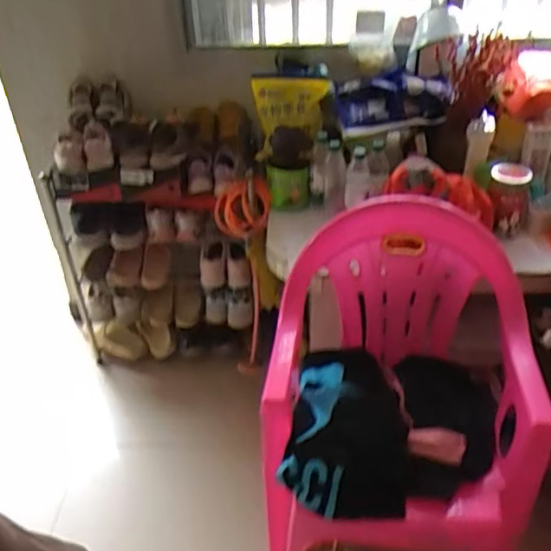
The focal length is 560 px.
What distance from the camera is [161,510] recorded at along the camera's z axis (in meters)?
1.849

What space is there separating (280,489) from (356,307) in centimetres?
47.0

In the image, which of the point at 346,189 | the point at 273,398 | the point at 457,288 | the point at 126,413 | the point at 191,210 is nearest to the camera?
the point at 273,398

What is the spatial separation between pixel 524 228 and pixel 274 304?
719mm

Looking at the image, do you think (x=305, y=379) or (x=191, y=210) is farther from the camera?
(x=191, y=210)

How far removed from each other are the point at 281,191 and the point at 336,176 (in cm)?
16.0

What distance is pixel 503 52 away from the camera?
50.69 inches

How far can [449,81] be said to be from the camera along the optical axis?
147.1cm

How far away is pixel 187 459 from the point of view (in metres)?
1.830

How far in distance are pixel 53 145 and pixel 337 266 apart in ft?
2.565

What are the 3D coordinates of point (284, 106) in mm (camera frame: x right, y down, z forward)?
(22, -419, 1387)

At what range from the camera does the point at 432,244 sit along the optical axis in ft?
4.025

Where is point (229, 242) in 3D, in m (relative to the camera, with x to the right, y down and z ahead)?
(-0.134, -0.096, 1.622)

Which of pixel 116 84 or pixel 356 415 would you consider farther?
pixel 116 84

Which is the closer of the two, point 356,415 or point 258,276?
point 356,415

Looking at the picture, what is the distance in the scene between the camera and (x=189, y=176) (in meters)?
1.493

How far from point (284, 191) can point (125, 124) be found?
47.1 centimetres

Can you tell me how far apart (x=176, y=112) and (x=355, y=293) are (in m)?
0.711

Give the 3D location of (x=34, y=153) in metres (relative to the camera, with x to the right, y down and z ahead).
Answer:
(-0.658, -0.332, 1.530)

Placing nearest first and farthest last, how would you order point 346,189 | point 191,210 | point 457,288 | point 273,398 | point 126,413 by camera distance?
point 273,398 < point 457,288 < point 346,189 < point 191,210 < point 126,413

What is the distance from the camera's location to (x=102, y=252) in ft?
5.423

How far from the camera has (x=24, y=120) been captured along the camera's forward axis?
1510 millimetres

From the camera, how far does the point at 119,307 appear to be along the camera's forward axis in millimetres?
1768
